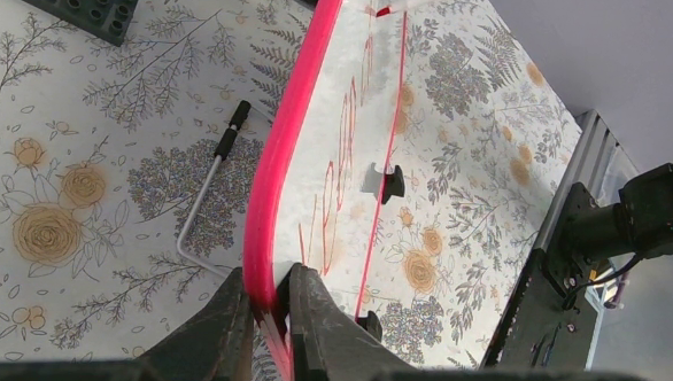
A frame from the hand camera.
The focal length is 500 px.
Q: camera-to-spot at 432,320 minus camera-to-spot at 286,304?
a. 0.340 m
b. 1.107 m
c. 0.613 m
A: a
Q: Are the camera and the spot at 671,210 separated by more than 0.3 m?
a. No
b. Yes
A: b
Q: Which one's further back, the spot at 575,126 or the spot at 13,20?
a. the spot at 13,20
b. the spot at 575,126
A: b
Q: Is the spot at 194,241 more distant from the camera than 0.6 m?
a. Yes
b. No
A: b
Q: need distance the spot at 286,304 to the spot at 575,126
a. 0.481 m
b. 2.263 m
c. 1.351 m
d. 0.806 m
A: d
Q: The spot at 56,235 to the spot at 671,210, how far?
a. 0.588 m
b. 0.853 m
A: a
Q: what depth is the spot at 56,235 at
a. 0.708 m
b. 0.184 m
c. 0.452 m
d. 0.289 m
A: d
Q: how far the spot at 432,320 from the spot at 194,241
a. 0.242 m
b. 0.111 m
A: a
